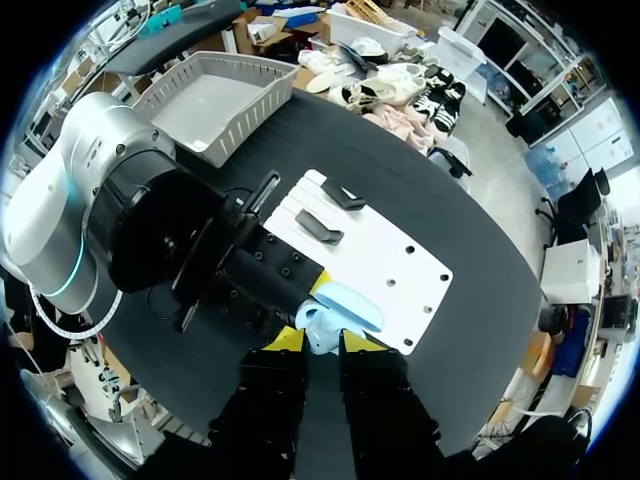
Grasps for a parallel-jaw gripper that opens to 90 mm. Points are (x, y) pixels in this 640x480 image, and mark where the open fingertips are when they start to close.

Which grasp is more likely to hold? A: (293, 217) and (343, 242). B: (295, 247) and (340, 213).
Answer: A

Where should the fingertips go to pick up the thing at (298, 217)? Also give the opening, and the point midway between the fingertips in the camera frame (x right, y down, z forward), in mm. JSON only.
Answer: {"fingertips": [[294, 214], [342, 245]], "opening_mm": 82, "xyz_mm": [-8, -30, 296]}

